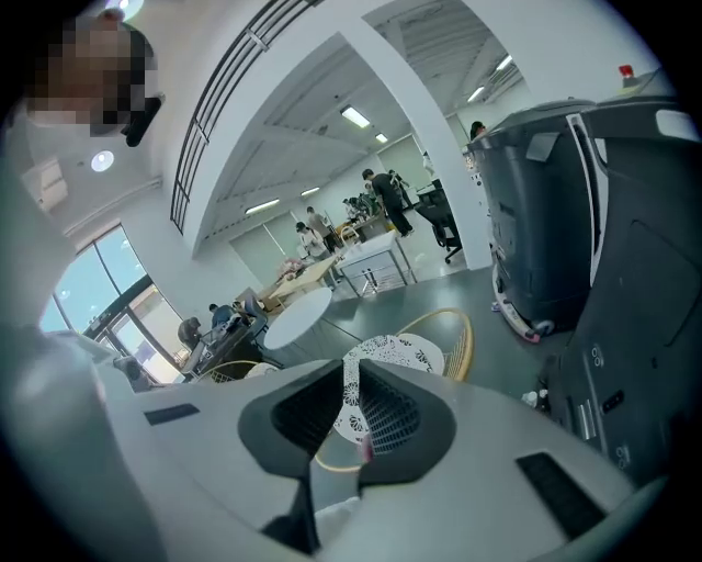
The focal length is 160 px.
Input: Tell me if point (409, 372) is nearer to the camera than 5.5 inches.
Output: Yes.
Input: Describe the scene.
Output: A fisheye view shows a bright indoor workspace with white walls, tables, chairs and several people in the background. Large dark bins stand on the right, and there are windows and a glass door on the left. A blurred-out face is at the top left, and a black-tipped gripper is in the foreground.
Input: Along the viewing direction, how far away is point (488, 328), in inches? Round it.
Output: 34 inches.
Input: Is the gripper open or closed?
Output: Slightly open, nearly closed
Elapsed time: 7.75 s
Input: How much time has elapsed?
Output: 7.75 s
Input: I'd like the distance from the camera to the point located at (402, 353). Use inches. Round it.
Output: 22 inches.
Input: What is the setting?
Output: It is a large, bright indoor workspace with a grey floor and white walls.
